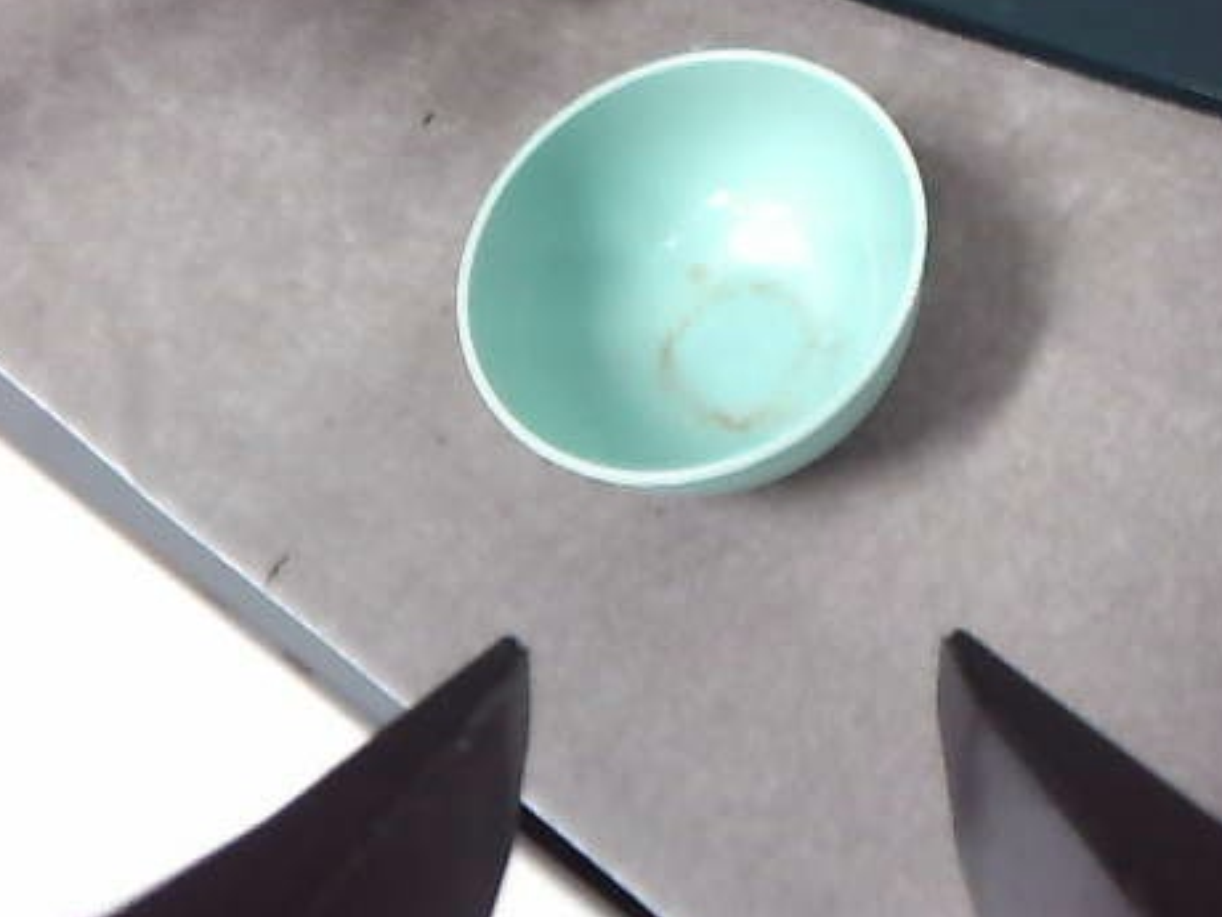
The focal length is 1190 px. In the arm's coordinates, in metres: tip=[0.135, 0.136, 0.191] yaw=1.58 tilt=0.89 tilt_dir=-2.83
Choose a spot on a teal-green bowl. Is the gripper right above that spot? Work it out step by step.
Teal-green bowl: pixel (692, 269)
Going straight down, the gripper lands at: (985, 852)
Offset right in the picture ≈ -0.071 m
Offset up in the picture ≈ 0.160 m
Picture right, in the arm's axes = (cos(yaw), sin(yaw)) = (cos(1.58), sin(1.58)) = (-0.009, 1.000)
Picture up, in the arm's axes = (-sin(yaw), cos(yaw)) = (-1.000, -0.009)
Move = offset right × picture right + offset up × picture up = -0.071 × (-0.009, 1.000) + 0.160 × (-1.000, -0.009) = (-0.159, -0.072) m
Target = tip + move = (0.135, 0.136) + (-0.159, -0.072) = (-0.024, 0.064) m
Distance to move = √((-0.159)² + (-0.072)²) = 0.175 m
Lined up (within 0.02 m)? 0.175 ≥ 0.02, so no
